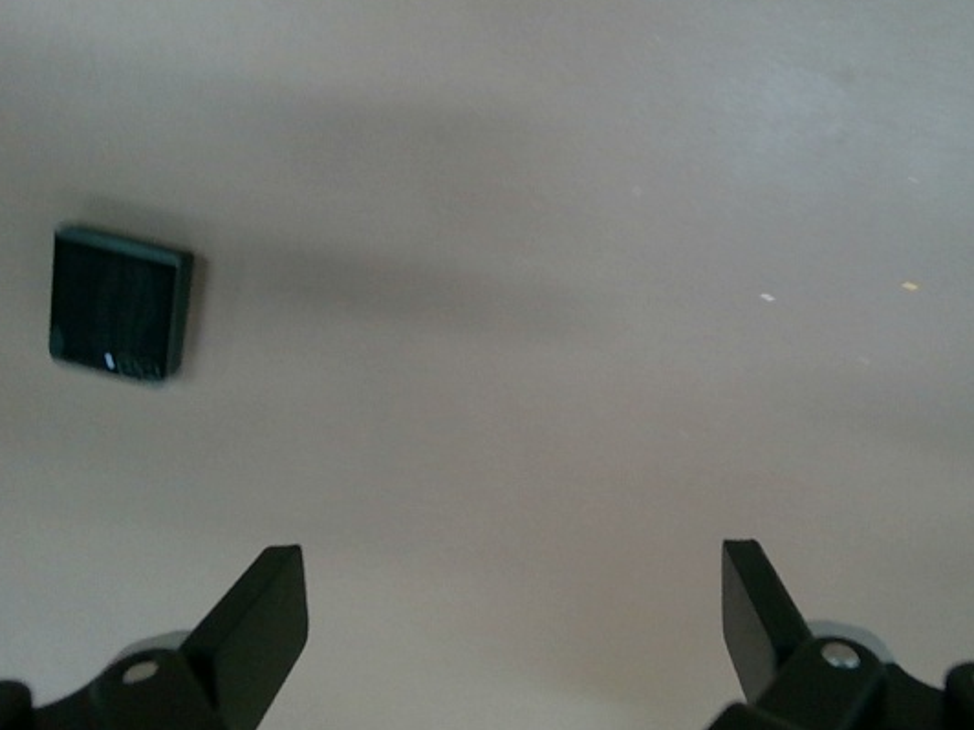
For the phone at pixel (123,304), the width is 7.5 centimetres.
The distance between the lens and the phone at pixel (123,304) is 40.0 centimetres.
